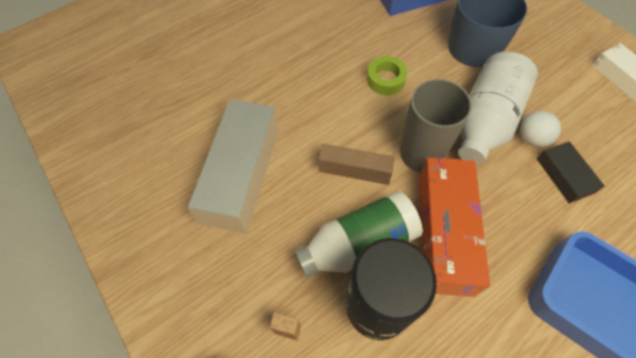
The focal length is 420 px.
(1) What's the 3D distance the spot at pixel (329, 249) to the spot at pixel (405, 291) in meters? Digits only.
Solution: 0.108
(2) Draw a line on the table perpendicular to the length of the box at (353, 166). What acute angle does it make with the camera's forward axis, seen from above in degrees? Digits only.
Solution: 13
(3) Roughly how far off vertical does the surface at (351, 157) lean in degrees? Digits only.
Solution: 89
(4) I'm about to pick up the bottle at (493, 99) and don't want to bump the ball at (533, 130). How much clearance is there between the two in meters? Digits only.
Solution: 0.006
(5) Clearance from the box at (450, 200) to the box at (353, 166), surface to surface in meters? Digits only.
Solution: 0.033
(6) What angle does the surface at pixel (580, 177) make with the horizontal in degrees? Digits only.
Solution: 0
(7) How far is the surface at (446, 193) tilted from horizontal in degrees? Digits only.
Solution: 0
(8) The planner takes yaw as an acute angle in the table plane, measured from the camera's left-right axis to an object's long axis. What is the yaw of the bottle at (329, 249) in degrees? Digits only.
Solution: 26
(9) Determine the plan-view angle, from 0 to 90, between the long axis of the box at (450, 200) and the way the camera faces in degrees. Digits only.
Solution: 6
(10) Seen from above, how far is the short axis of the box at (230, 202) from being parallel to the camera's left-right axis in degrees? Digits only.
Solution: 14
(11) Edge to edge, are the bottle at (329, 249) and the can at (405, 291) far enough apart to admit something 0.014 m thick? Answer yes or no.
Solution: no
